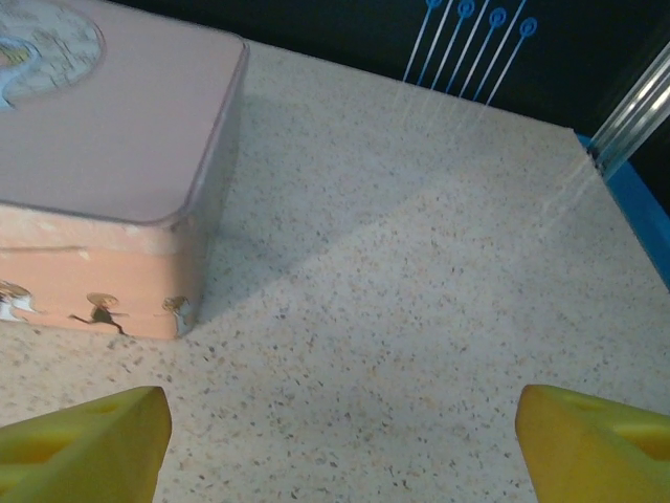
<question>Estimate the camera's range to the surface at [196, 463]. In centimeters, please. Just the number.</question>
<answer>17.6</answer>
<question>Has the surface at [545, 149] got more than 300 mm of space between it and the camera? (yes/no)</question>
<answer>yes</answer>
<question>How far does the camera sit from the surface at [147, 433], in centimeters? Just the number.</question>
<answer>8.5</answer>
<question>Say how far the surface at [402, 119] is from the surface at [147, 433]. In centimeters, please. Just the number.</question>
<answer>39.0</answer>
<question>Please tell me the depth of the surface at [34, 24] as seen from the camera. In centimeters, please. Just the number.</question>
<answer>21.0</answer>
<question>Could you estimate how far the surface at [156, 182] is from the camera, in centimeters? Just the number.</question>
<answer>16.2</answer>
